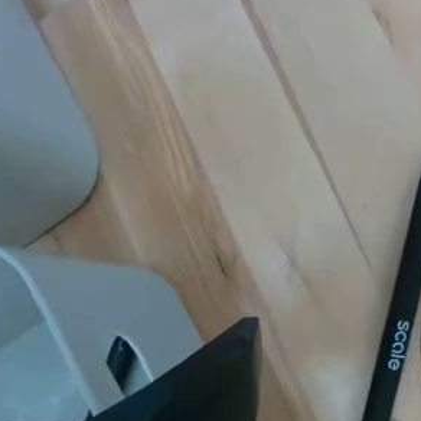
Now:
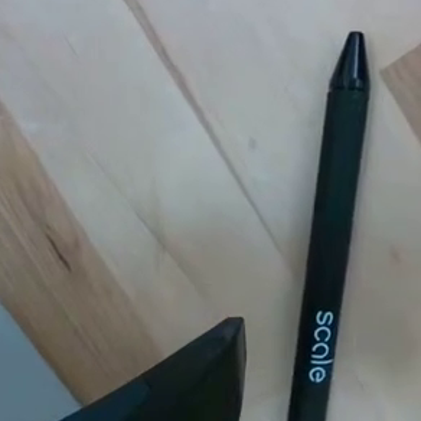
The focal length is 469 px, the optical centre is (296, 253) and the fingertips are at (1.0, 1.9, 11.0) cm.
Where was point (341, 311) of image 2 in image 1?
[414, 322]
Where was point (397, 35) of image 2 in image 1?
out of view
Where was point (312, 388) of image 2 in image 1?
[388, 375]
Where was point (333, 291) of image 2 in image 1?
[410, 308]
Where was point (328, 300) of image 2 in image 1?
[406, 313]
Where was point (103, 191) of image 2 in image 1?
[258, 227]
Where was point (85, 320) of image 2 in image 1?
[232, 313]
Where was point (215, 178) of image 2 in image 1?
[336, 226]
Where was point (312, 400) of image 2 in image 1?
[386, 384]
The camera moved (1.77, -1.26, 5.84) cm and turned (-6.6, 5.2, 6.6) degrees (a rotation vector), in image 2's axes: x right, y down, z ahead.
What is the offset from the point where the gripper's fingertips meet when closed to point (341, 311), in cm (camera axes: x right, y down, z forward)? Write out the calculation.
In image 1: (414, 322)
Lens distortion: small
Corrected for the turn = (414, 322) rotated by (6.6, -5.2, -6.6) degrees = (373, 256)
Disparity in y = 256 - 311 = -55 px
Pixels from centre = 256 - 253 = 3 px
Depth = (focal length × move down - pixels from centre × move ahead) / disparity = (469 × (-1.26) - 3 × 5.84) / (-55) = (-590.94 - 17.52) / (-55) = -608.46 / (-55) = 11.1 cm
Right of the camera = (x - centre x) × depth / focal length = (341 - 296) × 11.1 / 469 = 1.1 cm
Down from the camera = (y - centre y) × depth / focal length = (311 - 253) × 11.1 / 469 = 1.4 cm
From the fingertips = (right, down, depth) - fingertips = (1.1, 1.4, 11.1) - (1.0, 1.9, 11.0) = (0.1, -0.5, 0.1) cm
Is that point where the fingertips would close? yes
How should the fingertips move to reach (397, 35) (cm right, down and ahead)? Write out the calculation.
In image 1: out of view, so can't triangulate
Depth ≈ 11.0 cm
Right of the camera = (x - centre x) × depth / focal length = (397 - 296) × 11.0 / 469 = 2.4 cm
Down from the camera = (y - centre y) × depth / focal length = (35 - 253) × 11.0 / 469 = -5.1 cm
From the fingertips = (right, down, depth) - fingertips = (2.4, -5.1, 11.0) - (1.0, 1.9, 11.0) = (1.4, -7.0, 0.0) cm
Is that point where the fingertips would close? no
